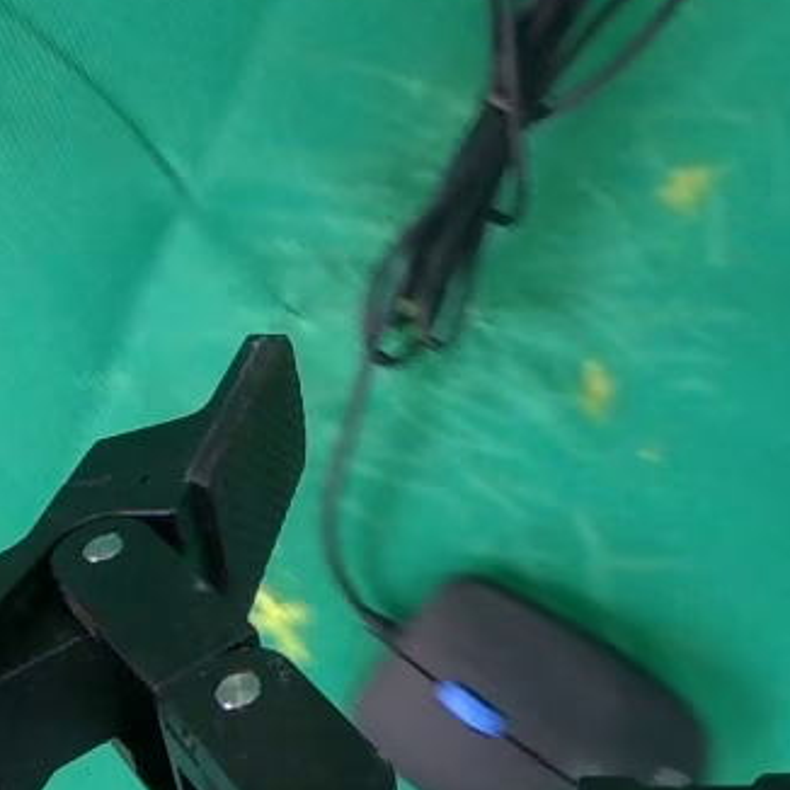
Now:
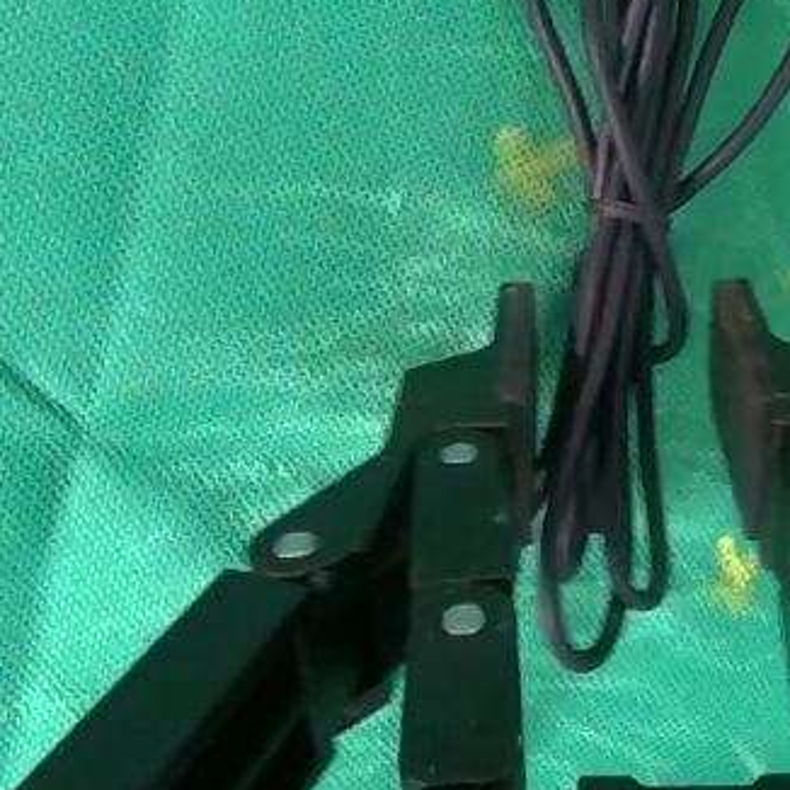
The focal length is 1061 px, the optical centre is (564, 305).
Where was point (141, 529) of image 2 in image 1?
[212, 273]
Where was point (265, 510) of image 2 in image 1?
[294, 275]
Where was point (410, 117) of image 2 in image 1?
[437, 33]
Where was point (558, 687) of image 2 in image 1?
[466, 445]
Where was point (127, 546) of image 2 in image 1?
[200, 283]
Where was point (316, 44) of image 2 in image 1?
out of view
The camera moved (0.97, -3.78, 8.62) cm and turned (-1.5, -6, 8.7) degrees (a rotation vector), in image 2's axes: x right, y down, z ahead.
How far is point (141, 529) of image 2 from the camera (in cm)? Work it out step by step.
In image 1: (212, 273)
Lens distortion: small
Corrected for the turn = (212, 273) rotated by (1.5, 6, -8.7) degrees = (328, 290)
Disparity in y = 290 - 529 = -239 px
Pixels from centre = 290 - 305 = -15 px
Depth = (focal length · move down - pixels from centre · move ahead) / disparity = (1061 · (-3.78) - (-15) · 8.62) / (-239) = (-4010.58 - (-129.3)) / (-239) = -3881.28 / (-239) = 16.2 cm
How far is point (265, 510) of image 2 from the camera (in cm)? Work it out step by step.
In image 1: (294, 275)
Lens distortion: small
Corrected for the turn = (294, 275) rotated by (1.5, 6, -8.7) degrees = (406, 280)
Disparity in y = 280 - 510 = -230 px
Pixels from centre = 280 - 305 = -25 px
Depth = (focal length · move down - pixels from centre · move ahead) / disparity = (1061 · (-3.78) - (-25) · 8.62) / (-230) = (-4010.58 - (-215.5)) / (-230) = -3795.08 / (-230) = 16.5 cm
